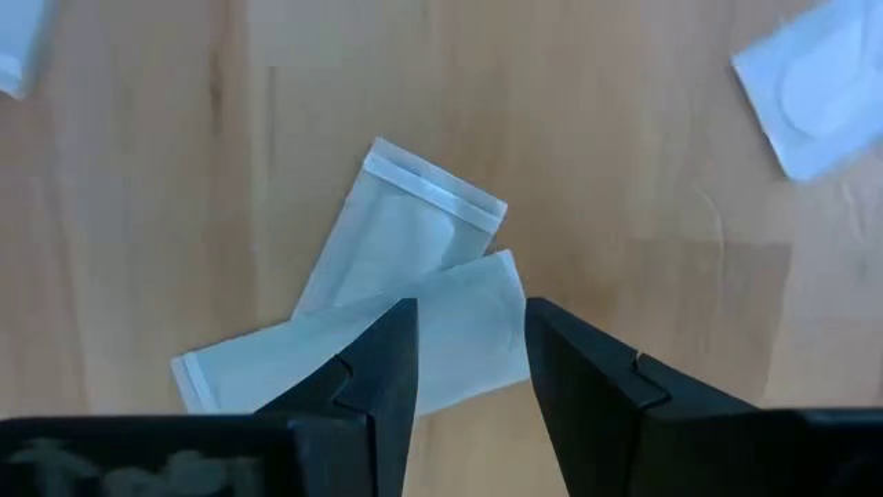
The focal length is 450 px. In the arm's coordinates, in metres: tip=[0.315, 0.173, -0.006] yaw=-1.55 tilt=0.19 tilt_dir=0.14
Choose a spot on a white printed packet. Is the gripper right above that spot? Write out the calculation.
White printed packet: pixel (810, 69)
Going straight down, the gripper lands at: (482, 318)
Gap right in the image ≈ 0.075 m
Gap up in the image ≈ 0.058 m
Image right, in the arm's axes = (cos(yaw), sin(yaw)) = (cos(-1.55), sin(-1.55)) = (0.021, -1.000)
Image up, in the arm's axes = (-sin(yaw), cos(yaw)) = (1.000, 0.021)
Move = gap right * image right + gap up * image up = 0.075 * (0.021, -1.000) + 0.058 * (1.000, 0.021) = (0.060, -0.074) m
Goal = tip + move = (0.315, 0.173) + (0.060, -0.074) = (0.375, 0.099) m
Length of the move = sqrt(0.060^2 + (-0.074)^2) = 0.095 m
Lined up (within 0.02 m)? 0.095 >= 0.02, so no
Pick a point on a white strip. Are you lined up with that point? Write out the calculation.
White strip: pixel (378, 166)
Going straight down, the gripper lands at: (482, 318)
Gap right in the image ≈ -0.024 m
Gap up in the image ≈ 0.037 m
Image right, in the arm's axes = (cos(yaw), sin(yaw)) = (cos(-1.55), sin(-1.55)) = (0.021, -1.000)
Image up, in the arm's axes = (-sin(yaw), cos(yaw)) = (1.000, 0.021)
Move = gap right * image right + gap up * image up = -0.024 * (0.021, -1.000) + 0.037 * (1.000, 0.021) = (0.036, 0.025) m
Goal = tip + move = (0.315, 0.173) + (0.036, 0.025) = (0.351, 0.198) m
Length of the move = sqrt(0.036^2 + 0.025^2) = 0.044 m
Lined up (within 0.02 m)? 0.044 >= 0.02, so no
